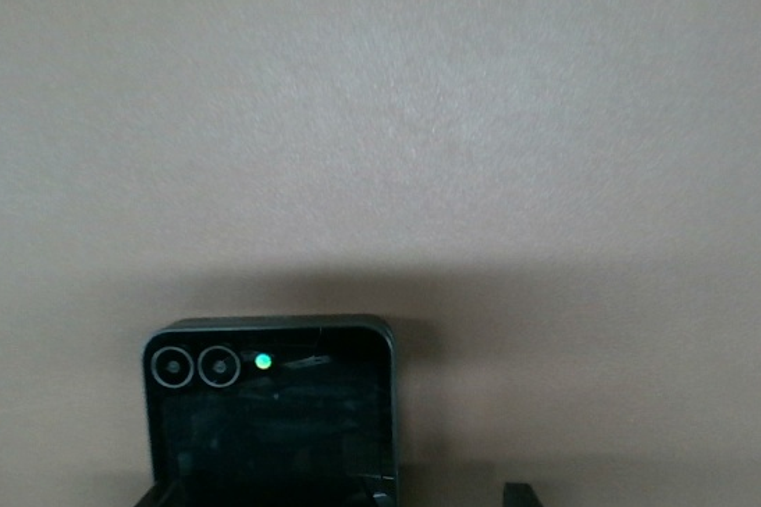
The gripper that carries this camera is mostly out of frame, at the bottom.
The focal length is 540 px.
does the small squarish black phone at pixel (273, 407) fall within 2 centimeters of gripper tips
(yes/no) No
